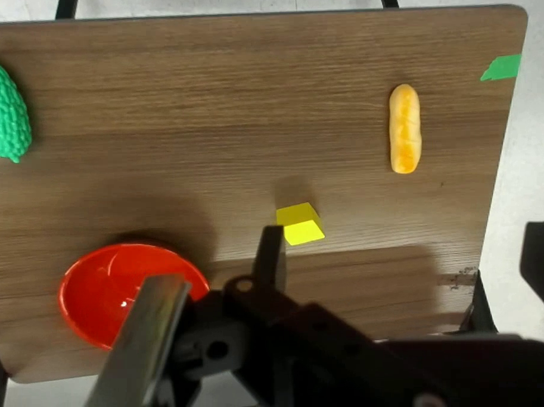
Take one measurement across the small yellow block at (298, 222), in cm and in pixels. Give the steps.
Actual size: about 4.6 cm
Opposite edges: (294, 205), (304, 243)
Size in the image = sqrt((304 - 294)^2 + (243 - 205)^2) = 39 px
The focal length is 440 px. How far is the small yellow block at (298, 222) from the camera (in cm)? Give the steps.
Distance = focal length * actual size / size in the image = 440 * 4.6 / 39 = 51.9 cm
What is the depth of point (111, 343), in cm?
51.4
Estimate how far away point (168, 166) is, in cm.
47.0
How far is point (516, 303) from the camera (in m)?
1.650
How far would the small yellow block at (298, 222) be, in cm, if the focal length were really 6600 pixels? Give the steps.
Distance = focal length * actual size / size in the image = 6600 * 4.6 / 39 = 778.5 cm
